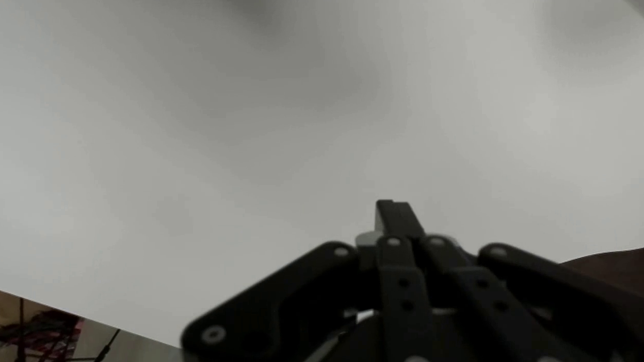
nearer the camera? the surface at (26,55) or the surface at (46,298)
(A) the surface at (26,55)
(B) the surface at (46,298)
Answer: A
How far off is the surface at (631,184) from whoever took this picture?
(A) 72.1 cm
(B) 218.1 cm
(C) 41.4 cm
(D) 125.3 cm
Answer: C
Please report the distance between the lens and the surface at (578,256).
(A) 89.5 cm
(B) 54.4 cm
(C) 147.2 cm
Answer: B
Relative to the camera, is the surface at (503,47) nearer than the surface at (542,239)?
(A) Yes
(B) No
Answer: A
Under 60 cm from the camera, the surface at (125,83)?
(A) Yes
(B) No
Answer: A
